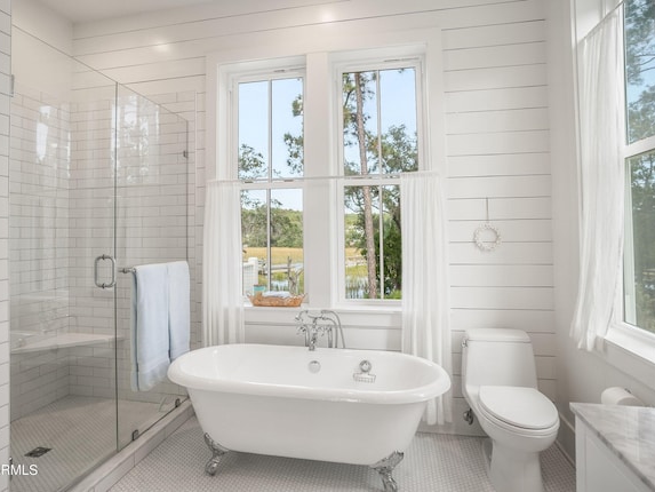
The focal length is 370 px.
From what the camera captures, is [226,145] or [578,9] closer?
[578,9]

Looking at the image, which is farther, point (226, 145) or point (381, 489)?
point (226, 145)

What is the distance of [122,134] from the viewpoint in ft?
7.92

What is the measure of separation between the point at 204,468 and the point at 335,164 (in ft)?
7.03

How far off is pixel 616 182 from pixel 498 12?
1.51 metres

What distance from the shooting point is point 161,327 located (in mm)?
2351

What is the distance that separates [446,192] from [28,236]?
8.39ft

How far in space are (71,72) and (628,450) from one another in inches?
118

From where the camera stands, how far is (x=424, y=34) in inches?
101

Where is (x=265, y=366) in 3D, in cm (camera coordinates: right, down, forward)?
(-42, 81, 247)

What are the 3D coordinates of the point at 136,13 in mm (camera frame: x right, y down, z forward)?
(-1566, -1904, 2949)

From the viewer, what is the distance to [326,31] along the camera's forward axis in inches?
106

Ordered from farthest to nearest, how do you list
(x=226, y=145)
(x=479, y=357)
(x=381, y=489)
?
(x=226, y=145) > (x=479, y=357) > (x=381, y=489)

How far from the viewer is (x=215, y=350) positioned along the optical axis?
2423mm

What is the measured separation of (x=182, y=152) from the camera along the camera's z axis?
2.86 metres

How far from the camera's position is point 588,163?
6.39 feet

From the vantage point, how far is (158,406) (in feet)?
8.35

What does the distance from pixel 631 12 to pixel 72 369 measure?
11.5 feet

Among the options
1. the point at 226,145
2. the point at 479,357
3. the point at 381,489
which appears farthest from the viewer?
the point at 226,145

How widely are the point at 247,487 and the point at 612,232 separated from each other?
218 cm

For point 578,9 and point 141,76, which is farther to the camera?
point 141,76

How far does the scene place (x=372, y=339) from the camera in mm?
2591

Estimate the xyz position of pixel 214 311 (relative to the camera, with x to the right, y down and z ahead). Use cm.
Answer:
(-84, 49, 270)
